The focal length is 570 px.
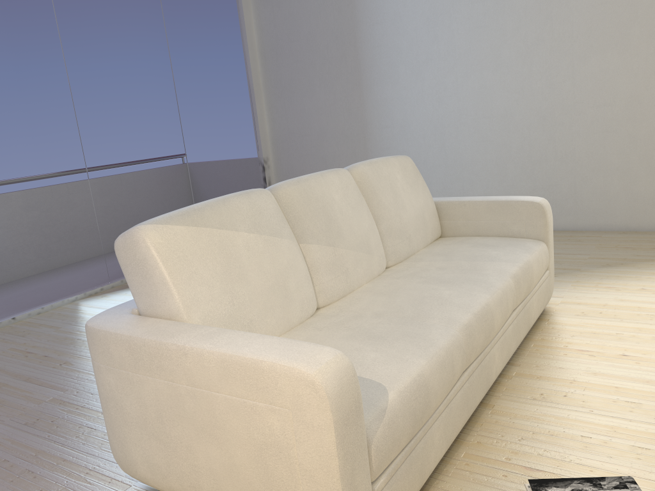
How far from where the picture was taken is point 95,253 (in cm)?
428

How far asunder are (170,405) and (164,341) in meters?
0.18

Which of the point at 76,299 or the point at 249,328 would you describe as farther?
the point at 76,299

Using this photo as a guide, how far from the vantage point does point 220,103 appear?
535 cm

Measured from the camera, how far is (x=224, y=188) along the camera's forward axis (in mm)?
5424

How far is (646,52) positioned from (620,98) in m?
0.33

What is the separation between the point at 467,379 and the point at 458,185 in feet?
10.7

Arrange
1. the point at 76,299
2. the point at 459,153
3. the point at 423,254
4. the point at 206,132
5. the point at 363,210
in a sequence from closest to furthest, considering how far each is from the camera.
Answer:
the point at 363,210
the point at 423,254
the point at 76,299
the point at 459,153
the point at 206,132

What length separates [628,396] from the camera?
2007 millimetres

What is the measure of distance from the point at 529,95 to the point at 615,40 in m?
0.68

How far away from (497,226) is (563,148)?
1823 millimetres

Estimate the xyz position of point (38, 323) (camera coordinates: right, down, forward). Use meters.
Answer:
(-1.88, 0.50, 3.68)

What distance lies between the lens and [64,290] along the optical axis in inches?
161

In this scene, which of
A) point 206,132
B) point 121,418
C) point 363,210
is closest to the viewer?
point 121,418

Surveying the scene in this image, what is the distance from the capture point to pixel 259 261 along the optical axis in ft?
6.18

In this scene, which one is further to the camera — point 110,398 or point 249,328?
point 249,328

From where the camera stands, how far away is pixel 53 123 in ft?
13.0

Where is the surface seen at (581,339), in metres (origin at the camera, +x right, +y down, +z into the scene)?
(1.12, 0.42, 2.51)

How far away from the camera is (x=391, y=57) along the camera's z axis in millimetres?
4971

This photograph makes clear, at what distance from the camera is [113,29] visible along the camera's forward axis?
4361 millimetres

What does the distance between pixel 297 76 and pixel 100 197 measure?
228 centimetres

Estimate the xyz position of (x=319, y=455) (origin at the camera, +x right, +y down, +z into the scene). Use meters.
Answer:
(-0.02, 0.46, 1.23)

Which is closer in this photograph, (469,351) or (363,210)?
(469,351)
